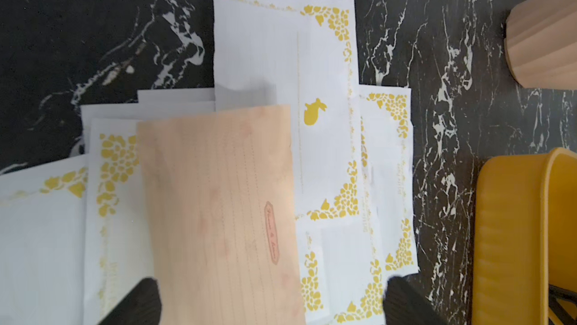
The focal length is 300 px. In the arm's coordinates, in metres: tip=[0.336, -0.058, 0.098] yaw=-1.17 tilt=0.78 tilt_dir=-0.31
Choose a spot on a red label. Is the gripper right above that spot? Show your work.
Red label: pixel (271, 232)
Spot straight below the gripper: (197, 240)
Gap right in the image: about 0.045 m
Gap up in the image: about -0.003 m
Image right, in the arm's axes = (cos(yaw), sin(yaw)) = (cos(-1.17), sin(-1.17)) = (0.390, -0.921)
Image up, in the arm's axes = (-sin(yaw), cos(yaw)) = (0.921, 0.390)
Move = gap right * image right + gap up * image up = 0.045 * (0.390, -0.921) + (-0.003) * (0.921, 0.390) = (0.015, -0.043) m
New position = tip + move = (0.336, -0.058) + (0.015, -0.043) = (0.351, -0.101) m
Distance to move = sqrt(0.015^2 + (-0.043)^2) = 0.046 m
Lined up (within 0.02 m)? 0.046 >= 0.02, so no
